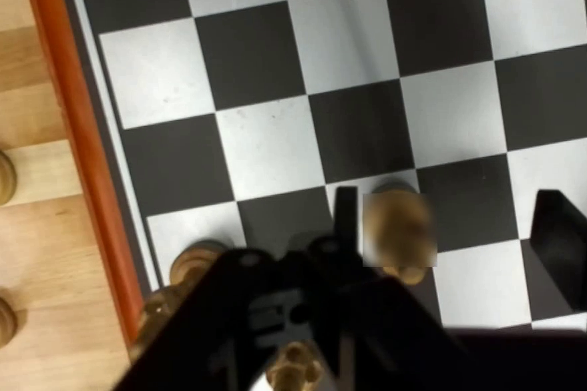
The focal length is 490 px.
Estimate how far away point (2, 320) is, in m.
0.238
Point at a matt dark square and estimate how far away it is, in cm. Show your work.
Position in the image: (437, 3)
Opposite edges: (392, 29), (485, 12)
Apparent size = √((485 − 392)² + (29 − 12)²) = 95 px
True size ≈ 3.9 cm
Depth = focal length × true size ÷ apparent size = 490 × 3.9 ÷ 95 = 20.1 cm
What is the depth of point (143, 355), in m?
0.085
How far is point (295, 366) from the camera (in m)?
0.171
